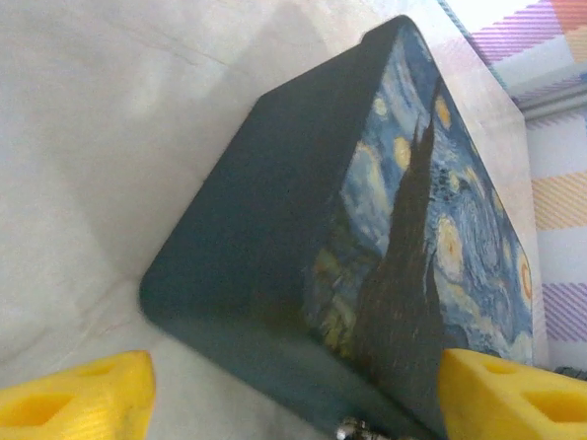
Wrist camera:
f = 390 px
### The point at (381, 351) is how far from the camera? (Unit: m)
0.097m.

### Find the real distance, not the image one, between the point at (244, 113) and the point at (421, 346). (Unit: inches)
4.9in.

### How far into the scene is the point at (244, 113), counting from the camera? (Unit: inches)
7.1in.

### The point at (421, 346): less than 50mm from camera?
No.

